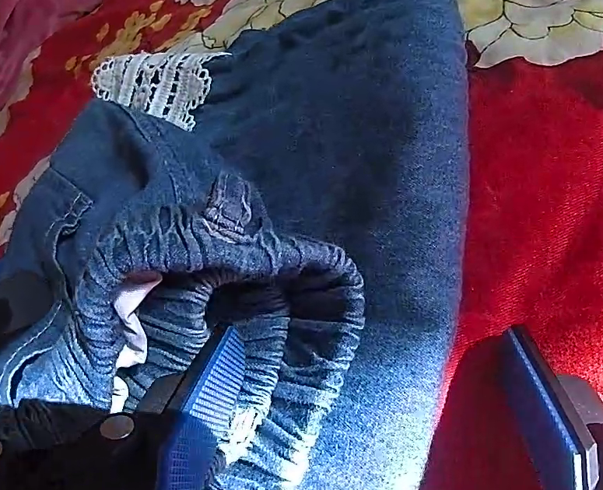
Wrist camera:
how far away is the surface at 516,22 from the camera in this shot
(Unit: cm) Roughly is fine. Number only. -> 16
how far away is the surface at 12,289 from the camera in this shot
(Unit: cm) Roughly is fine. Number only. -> 12
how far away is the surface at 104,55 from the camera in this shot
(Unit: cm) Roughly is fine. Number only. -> 36
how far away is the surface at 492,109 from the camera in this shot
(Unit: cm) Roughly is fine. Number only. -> 14
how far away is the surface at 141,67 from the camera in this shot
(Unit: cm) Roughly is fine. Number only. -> 19
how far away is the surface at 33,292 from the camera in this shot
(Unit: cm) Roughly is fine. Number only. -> 12
